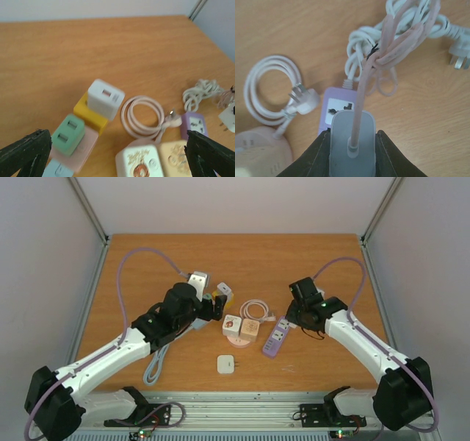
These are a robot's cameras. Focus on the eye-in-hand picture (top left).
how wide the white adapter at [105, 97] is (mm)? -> 50 mm
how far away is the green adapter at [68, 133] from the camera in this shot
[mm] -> The camera is 169 mm from the green adapter at [68, 133].
